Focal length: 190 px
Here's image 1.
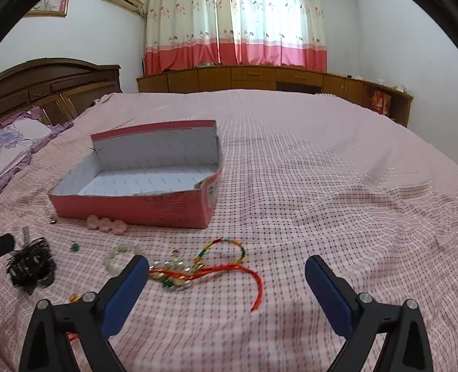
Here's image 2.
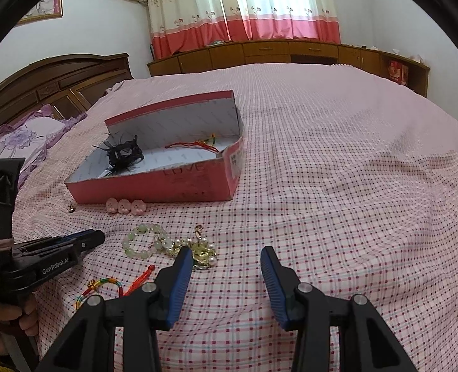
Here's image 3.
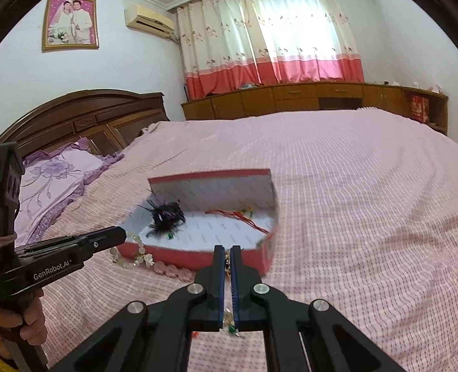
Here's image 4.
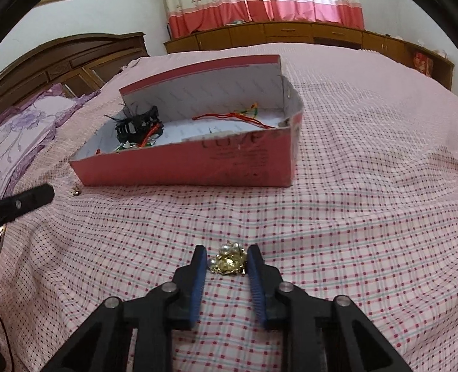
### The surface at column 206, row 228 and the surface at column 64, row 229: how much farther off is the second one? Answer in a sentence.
I'd say 0.9 inches.

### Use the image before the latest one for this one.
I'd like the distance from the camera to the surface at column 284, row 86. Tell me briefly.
Looks like 77.1 inches.

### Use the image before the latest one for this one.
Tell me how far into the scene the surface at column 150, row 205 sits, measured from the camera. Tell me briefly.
Maybe 16.3 inches.

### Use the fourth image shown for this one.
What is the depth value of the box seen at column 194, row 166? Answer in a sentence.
The depth is 6.0 inches.

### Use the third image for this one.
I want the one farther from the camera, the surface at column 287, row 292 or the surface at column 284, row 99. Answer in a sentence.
That's the surface at column 284, row 99.

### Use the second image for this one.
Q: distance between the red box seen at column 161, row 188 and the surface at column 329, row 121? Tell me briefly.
Just about 12.0 inches.

